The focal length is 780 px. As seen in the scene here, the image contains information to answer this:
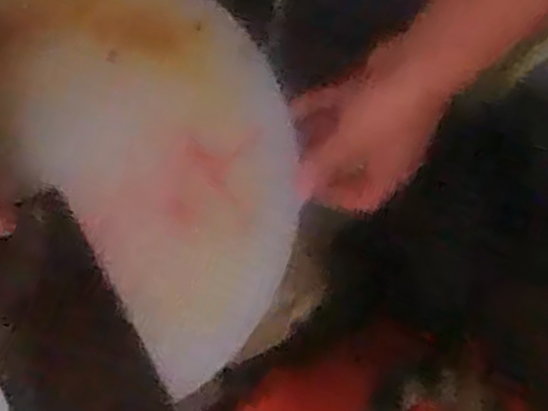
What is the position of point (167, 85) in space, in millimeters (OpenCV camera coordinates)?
(-80, -90, 573)

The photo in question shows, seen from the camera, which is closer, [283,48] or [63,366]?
[63,366]

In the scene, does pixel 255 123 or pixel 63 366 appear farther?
pixel 255 123

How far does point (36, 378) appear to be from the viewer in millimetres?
502

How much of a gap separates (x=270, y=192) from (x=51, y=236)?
0.163m

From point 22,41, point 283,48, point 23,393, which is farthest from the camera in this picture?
point 283,48

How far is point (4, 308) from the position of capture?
499 mm

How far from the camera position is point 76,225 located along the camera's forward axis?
0.550 m

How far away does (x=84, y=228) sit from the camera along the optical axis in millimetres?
552

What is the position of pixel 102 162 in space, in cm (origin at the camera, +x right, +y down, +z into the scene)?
(-12.6, -3.1, 55.9)

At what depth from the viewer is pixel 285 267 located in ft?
1.886

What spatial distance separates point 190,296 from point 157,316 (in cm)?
2.8

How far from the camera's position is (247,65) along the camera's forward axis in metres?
0.578

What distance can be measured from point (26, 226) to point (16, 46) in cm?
14.0

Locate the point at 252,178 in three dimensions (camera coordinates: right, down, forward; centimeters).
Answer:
(-1.7, -2.0, 57.9)

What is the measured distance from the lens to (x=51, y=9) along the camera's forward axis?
0.579 meters

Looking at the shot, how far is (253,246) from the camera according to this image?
0.576 metres

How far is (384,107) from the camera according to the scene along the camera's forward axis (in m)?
0.524

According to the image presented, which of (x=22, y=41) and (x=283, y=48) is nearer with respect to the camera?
(x=22, y=41)

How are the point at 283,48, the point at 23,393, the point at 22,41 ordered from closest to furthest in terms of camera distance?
the point at 23,393 → the point at 22,41 → the point at 283,48

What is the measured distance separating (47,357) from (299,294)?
18.5 cm

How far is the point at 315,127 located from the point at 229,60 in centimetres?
8.2

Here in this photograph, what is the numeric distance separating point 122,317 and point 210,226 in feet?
0.303
